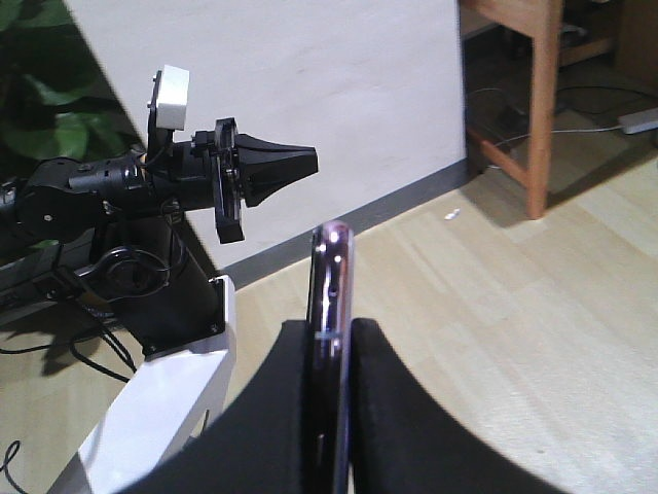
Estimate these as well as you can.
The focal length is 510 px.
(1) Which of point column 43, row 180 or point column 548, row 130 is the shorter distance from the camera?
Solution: point column 43, row 180
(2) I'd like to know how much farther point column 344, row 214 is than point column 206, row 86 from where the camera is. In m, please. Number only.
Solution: 0.39
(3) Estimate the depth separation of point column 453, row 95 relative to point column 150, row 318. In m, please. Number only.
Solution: 1.03
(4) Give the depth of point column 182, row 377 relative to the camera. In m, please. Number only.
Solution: 0.47
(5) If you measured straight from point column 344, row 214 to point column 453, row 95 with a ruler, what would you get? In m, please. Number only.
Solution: 0.48
